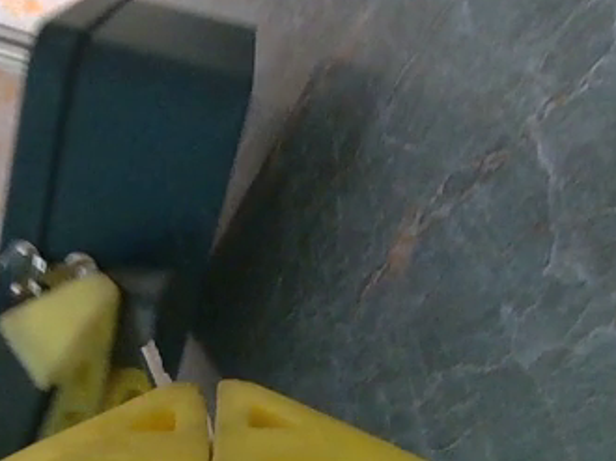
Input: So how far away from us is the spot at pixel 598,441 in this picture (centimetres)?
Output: 17.7 cm
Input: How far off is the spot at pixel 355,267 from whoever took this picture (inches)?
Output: 10.7 in
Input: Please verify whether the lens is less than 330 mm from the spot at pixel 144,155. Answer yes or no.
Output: Yes
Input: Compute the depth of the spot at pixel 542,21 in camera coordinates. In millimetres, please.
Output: 212 mm
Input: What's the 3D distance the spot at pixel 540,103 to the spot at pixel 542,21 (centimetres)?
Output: 2.5 cm
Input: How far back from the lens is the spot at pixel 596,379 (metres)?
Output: 0.180 m
